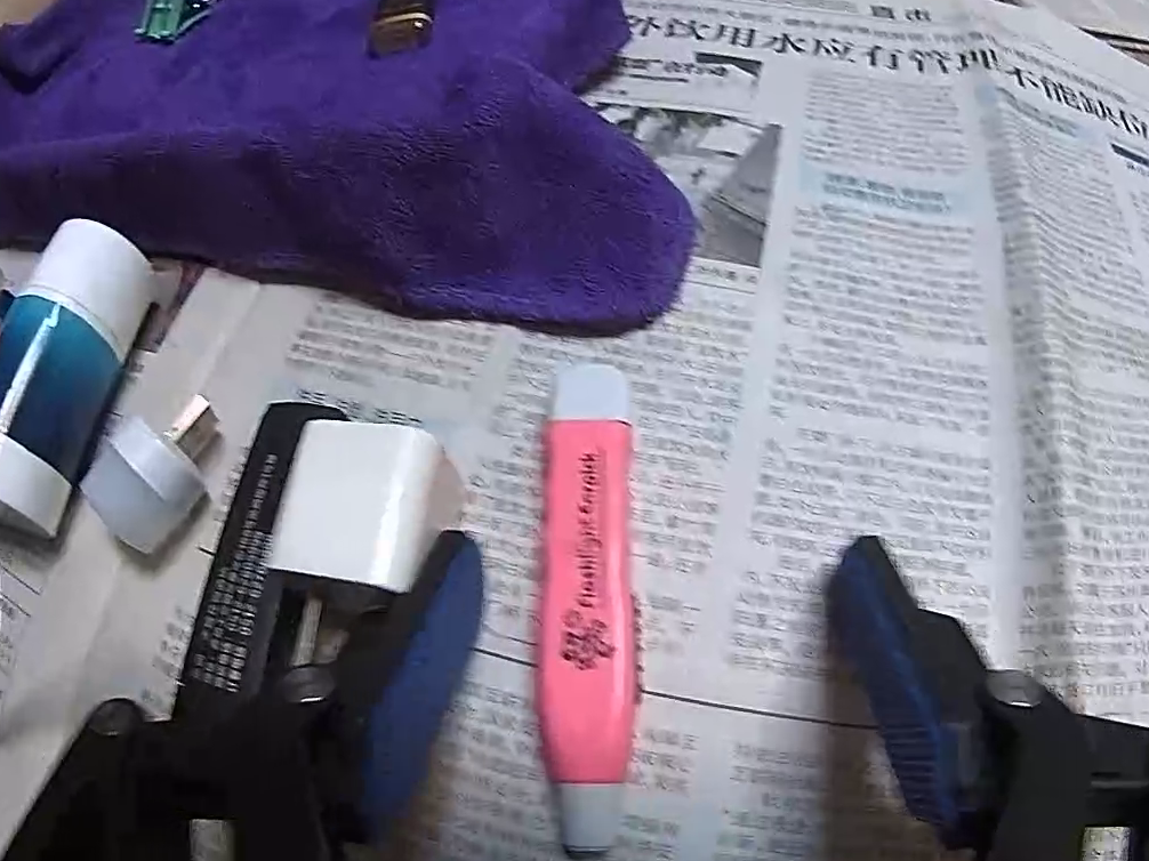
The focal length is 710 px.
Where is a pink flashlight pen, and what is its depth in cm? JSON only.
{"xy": [587, 685], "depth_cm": 10.3}
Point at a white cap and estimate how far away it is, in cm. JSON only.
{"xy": [587, 809], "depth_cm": 9.5}
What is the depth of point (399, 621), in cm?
8.6
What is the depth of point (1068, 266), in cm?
16.3
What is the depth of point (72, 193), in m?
0.15
